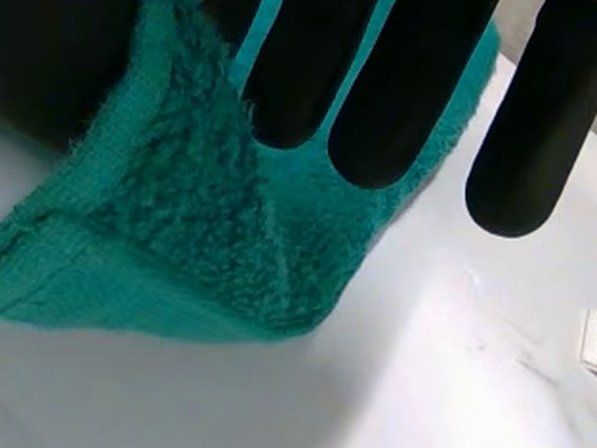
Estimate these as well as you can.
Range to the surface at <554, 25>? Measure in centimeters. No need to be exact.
12 centimeters.
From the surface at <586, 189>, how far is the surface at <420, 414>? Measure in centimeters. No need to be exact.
29 centimeters.
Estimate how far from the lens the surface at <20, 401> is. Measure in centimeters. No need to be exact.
14 centimeters.
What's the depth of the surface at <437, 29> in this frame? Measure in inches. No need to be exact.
5 inches.
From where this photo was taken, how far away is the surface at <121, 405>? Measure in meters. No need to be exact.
0.15 meters.
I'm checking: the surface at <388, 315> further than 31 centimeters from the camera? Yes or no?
No.
